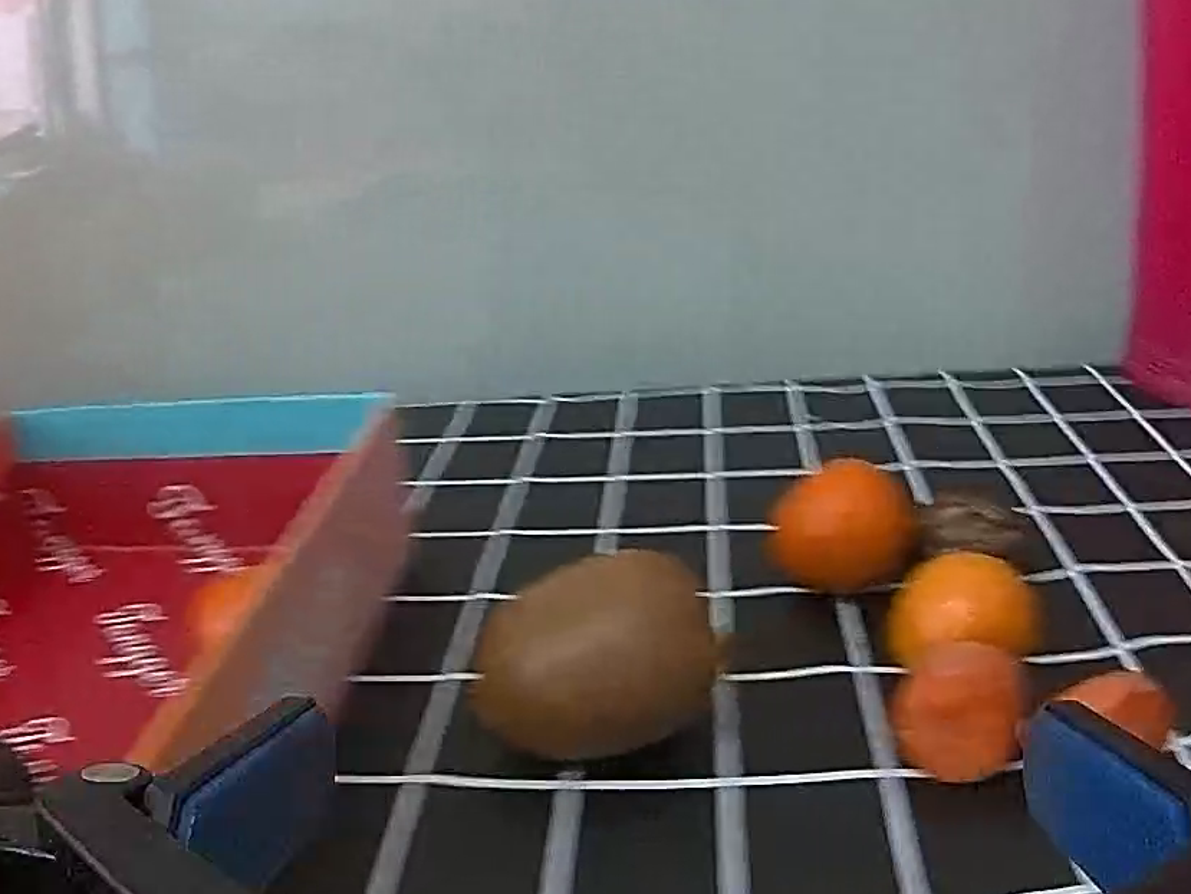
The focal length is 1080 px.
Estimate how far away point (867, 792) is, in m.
0.253
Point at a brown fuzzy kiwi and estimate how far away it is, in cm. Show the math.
Pixel: (596, 651)
Edge pixels: (472, 709), (709, 613)
Size in pixels = sqrt((709 - 472)^2 + (709 - 613)^2) = 256 px
Physical size ≈ 6.4 cm
Depth = focal length * physical size / size in pixels = 1080 * 6.4 / 256 = 27.0 cm
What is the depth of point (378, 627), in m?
0.332
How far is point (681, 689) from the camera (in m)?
0.259
